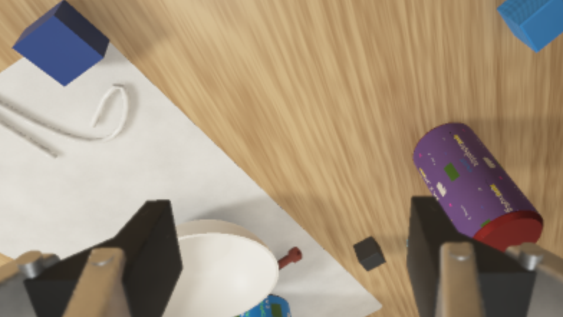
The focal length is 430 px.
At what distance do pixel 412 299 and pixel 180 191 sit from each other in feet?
1.27

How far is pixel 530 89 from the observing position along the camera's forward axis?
0.39m

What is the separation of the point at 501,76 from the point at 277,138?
0.699 feet

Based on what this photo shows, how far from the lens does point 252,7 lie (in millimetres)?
303

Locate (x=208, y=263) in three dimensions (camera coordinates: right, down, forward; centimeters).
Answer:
(-7.4, 10.9, 47.6)

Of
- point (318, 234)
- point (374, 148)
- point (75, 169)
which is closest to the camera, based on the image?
point (75, 169)

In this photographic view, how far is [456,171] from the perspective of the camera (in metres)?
0.36

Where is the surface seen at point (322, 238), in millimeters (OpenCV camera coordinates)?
(47, 89, 489)

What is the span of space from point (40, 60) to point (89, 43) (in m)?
0.03

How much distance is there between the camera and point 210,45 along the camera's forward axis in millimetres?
317

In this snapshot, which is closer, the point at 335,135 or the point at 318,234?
the point at 335,135

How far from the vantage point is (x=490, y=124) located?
41.3 centimetres

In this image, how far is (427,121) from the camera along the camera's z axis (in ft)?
1.30

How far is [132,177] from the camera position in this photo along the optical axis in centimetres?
38.8

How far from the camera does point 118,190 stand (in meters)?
0.40

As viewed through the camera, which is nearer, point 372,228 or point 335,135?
point 335,135

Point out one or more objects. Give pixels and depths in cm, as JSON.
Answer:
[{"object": "bowl", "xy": [219, 273], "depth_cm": 48.3}, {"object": "can", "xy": [476, 188], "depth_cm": 33.9}, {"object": "block", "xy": [62, 43], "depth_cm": 27.6}, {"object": "bolt", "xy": [290, 257], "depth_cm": 47.9}, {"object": "cube", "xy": [369, 253], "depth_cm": 48.7}]

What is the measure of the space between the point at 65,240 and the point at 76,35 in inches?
8.82
